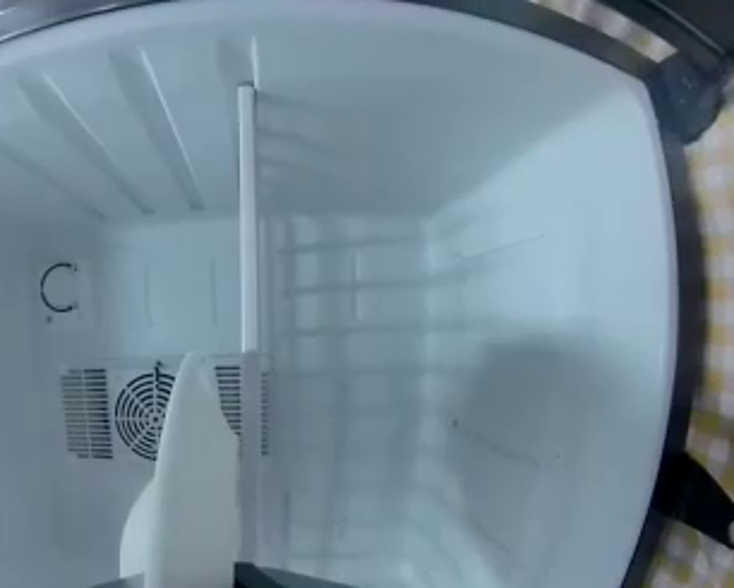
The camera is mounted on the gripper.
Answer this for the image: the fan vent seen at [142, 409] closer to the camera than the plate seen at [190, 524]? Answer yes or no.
No
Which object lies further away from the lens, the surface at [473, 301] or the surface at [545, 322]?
The surface at [473, 301]
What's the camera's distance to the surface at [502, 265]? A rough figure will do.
25cm
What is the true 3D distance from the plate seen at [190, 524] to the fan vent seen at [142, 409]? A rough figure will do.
23cm
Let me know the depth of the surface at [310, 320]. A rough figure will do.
31cm
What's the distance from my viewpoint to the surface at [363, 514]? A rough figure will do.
30cm
